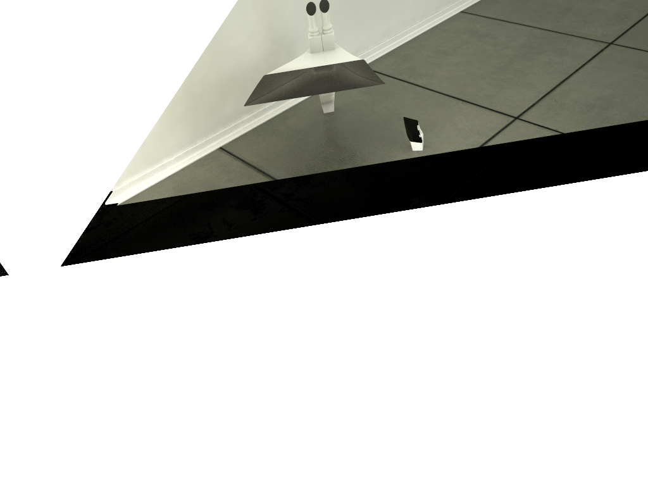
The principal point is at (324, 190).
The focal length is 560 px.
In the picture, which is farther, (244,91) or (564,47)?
(564,47)

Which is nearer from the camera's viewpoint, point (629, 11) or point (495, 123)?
point (495, 123)

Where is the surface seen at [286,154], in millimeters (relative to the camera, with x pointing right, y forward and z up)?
(-106, 1578, 100)

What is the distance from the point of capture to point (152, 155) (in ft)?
5.04

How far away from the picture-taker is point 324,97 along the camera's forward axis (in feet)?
5.51

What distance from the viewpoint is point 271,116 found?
175 cm

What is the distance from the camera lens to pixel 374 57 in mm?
1997

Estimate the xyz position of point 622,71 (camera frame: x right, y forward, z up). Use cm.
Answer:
(92, 172, 36)

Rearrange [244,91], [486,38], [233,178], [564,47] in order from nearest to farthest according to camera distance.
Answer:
[233,178] < [244,91] < [564,47] < [486,38]

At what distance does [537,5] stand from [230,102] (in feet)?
4.38

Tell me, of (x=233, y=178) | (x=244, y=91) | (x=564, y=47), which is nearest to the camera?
(x=233, y=178)

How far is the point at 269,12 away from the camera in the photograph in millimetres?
1626

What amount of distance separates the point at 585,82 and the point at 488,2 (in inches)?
29.3

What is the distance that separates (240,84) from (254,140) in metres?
0.17

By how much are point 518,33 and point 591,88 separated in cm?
46

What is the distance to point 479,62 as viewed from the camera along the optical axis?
1878 millimetres

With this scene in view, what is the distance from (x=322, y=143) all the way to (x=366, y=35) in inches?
22.3

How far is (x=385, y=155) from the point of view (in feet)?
4.97

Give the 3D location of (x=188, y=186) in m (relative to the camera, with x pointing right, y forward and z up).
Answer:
(-0.37, 1.51, 0.01)

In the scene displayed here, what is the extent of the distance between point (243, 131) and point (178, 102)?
24 cm

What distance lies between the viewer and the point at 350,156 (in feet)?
5.03

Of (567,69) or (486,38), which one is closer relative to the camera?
(567,69)

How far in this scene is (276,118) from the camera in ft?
5.74
